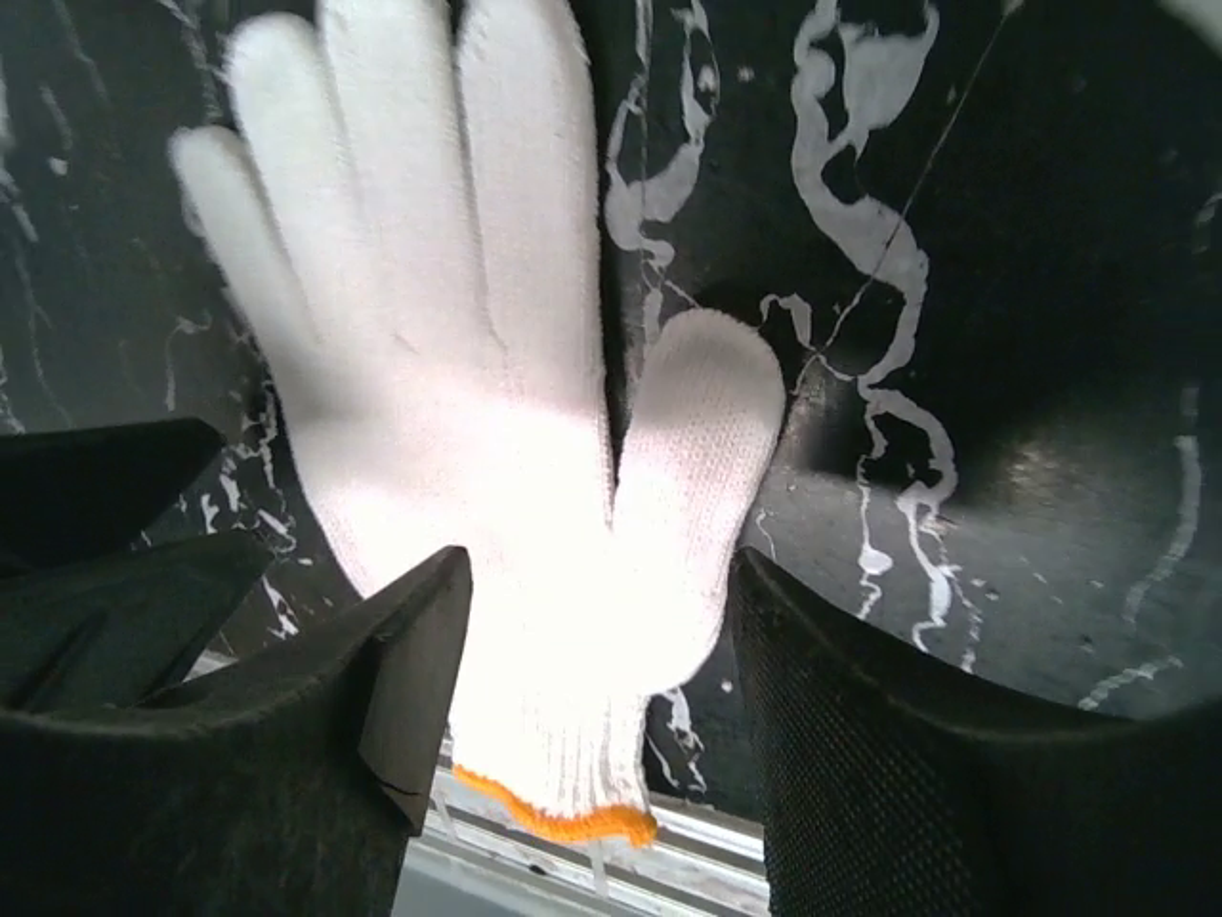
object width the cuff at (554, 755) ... 4.7cm
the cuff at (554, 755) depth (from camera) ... 22.4cm
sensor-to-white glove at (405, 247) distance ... 17.6cm
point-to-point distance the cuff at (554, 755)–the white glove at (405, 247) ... 15.0cm
